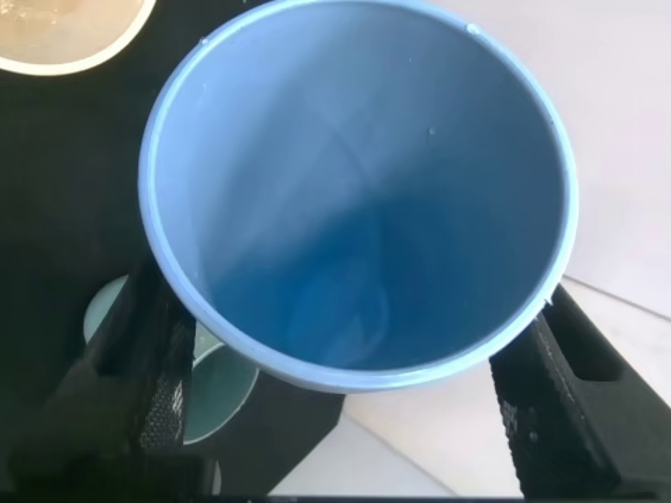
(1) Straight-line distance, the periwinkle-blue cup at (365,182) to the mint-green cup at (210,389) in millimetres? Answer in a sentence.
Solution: The direct distance between the periwinkle-blue cup at (365,182) and the mint-green cup at (210,389) works out to 218 millimetres.
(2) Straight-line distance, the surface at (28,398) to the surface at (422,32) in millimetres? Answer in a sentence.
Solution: The direct distance between the surface at (28,398) and the surface at (422,32) works out to 306 millimetres.
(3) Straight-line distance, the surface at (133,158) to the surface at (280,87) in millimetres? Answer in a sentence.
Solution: The direct distance between the surface at (133,158) and the surface at (280,87) works out to 194 millimetres.
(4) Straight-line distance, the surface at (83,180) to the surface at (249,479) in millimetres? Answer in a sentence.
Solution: The direct distance between the surface at (83,180) and the surface at (249,479) works out to 481 millimetres.
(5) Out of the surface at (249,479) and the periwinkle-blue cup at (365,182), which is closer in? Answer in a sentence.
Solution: In the depth comparison of the surface at (249,479) and the periwinkle-blue cup at (365,182), the closer one is the periwinkle-blue cup at (365,182).
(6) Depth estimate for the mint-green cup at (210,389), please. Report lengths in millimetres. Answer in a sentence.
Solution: In this image, the depth of the mint-green cup at (210,389) is roughly 295 millimetres.
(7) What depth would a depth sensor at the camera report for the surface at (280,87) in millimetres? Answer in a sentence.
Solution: The picture puts the surface at (280,87) at a depth of 106 millimetres.
